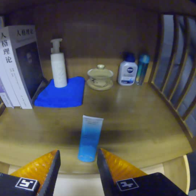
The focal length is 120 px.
[request] Estimate the lidded teacup located at (100,76)'s real width, not how big it looks in the image. (Unit: cm)
[reply] 7.3 centimetres
[request] I need to know which is nearer the camera, the countertop located at (136,122) or the open drawer located at (78,190).
[reply] The open drawer
